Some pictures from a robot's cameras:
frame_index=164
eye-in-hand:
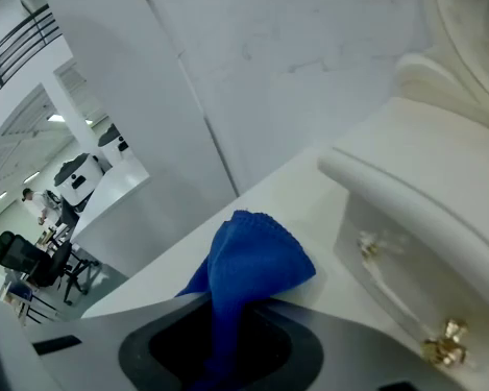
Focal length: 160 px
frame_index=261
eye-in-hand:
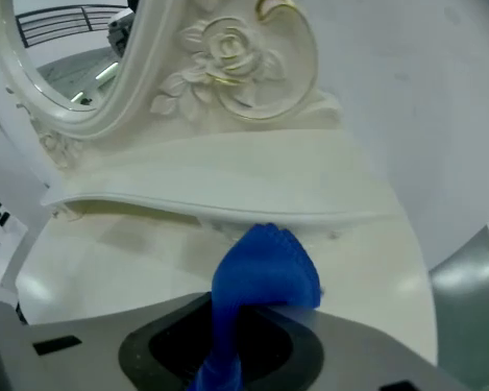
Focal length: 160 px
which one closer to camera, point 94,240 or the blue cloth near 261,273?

The blue cloth near 261,273.

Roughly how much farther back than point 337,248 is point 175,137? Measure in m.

0.057 m.

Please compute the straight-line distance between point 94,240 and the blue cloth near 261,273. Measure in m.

0.351 m.

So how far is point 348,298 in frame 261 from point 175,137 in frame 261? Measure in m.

0.312 m.

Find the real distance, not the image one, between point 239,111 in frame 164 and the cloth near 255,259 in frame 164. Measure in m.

0.345 m.

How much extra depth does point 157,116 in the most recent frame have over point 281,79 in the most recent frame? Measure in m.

0.053 m.

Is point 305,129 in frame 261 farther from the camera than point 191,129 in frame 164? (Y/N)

N.

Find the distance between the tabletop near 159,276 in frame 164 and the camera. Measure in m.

0.146 m.

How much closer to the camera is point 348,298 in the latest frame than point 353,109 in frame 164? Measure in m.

0.034 m.

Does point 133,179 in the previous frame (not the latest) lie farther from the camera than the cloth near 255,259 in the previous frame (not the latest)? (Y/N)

Y.

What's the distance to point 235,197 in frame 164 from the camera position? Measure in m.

0.675 m.

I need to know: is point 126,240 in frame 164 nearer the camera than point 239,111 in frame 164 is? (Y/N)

N.

